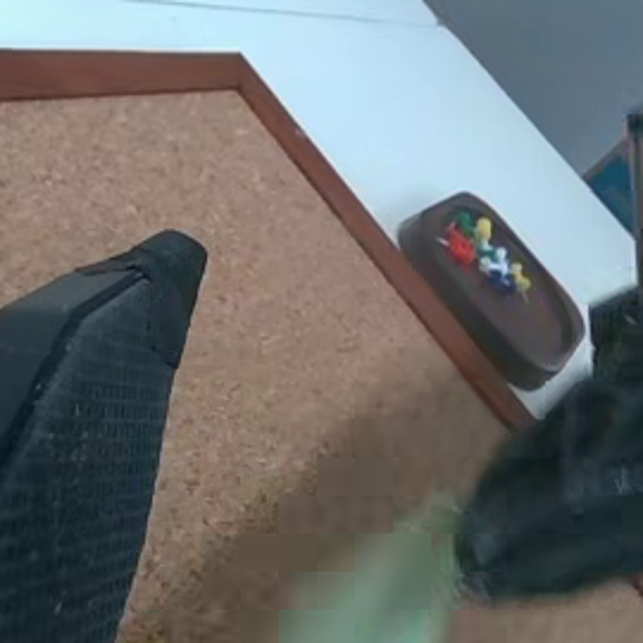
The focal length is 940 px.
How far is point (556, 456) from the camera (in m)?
0.142
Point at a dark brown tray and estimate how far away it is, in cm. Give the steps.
Position in the image: (529, 332)
Endpoints: (430, 208), (561, 365)
Apparent size = √((561 − 430)² + (365 − 208)²) = 204 px
Physical size ≈ 8.7 cm
Distance from the camera = focal length × physical size ÷ apparent size = 940 × 8.7 ÷ 204 = 40.1 cm
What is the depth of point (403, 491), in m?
0.261
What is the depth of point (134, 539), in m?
0.084
